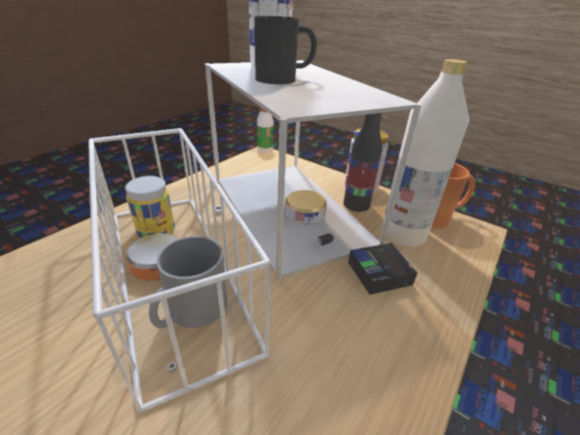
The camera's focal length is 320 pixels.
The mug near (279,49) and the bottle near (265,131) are 411 millimeters apart.
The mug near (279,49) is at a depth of 490 millimeters.
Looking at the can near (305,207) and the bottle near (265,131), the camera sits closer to the can.
